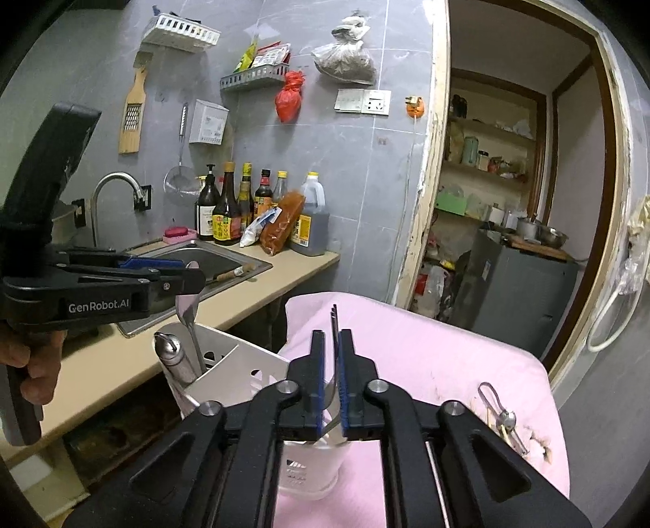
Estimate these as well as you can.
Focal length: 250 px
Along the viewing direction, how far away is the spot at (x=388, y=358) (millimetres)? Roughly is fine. Around 372 mm.
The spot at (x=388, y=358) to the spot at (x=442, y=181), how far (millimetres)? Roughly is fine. Straight line: 1814 mm.
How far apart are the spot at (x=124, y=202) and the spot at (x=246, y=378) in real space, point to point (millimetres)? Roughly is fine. About 729 mm apart.
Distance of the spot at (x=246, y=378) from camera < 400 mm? Yes
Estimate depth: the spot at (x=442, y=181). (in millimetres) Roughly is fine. Maybe 1739 mm.
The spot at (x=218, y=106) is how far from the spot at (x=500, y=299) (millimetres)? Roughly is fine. About 1402 mm apart.
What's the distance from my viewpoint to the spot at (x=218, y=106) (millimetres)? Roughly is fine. Looks like 697 mm.
